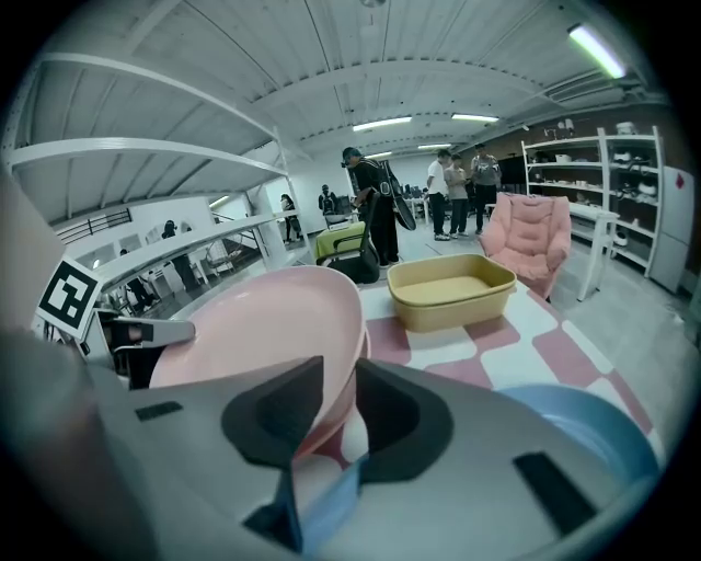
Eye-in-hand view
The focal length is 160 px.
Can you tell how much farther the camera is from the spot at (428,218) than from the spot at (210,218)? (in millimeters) 1574 millimeters
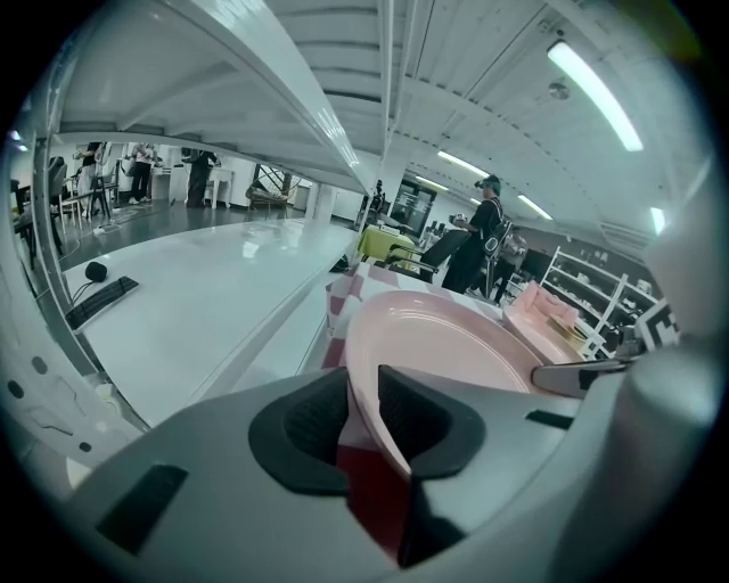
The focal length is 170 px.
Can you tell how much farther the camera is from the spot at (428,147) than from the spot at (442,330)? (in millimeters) 3137 millimeters
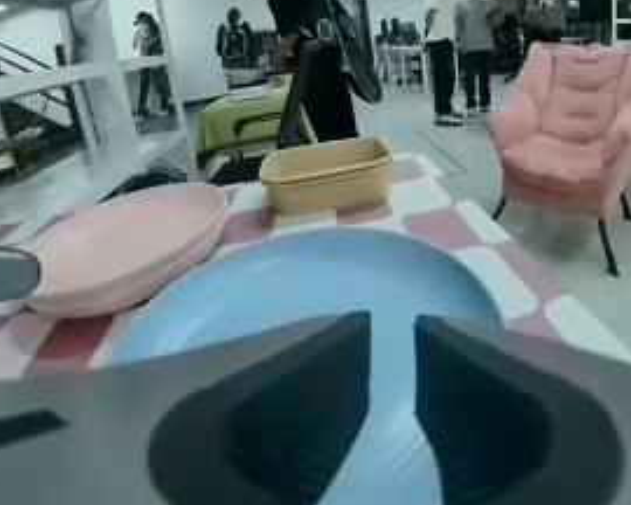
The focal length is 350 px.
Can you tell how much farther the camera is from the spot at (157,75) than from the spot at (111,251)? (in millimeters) 3898 millimeters
